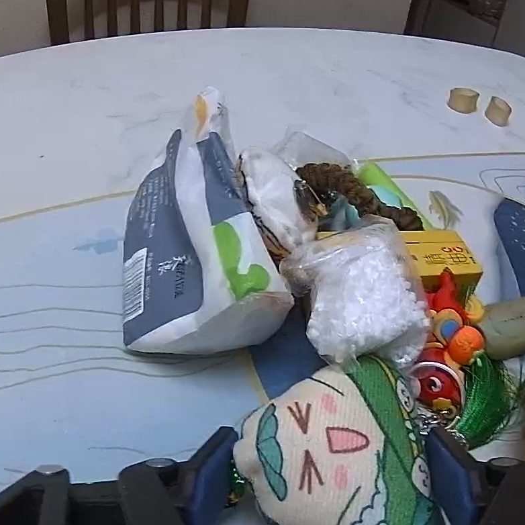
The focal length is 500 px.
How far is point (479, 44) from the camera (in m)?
2.451
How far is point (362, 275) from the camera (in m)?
0.175
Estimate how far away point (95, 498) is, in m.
0.087
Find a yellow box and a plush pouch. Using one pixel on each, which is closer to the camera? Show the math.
Yellow box: pixel (436, 250), depth: about 22.0 cm
Plush pouch: pixel (331, 456), depth: about 12.9 cm
Compare the depths: 12.9 < 22.0
Closer to the camera: plush pouch
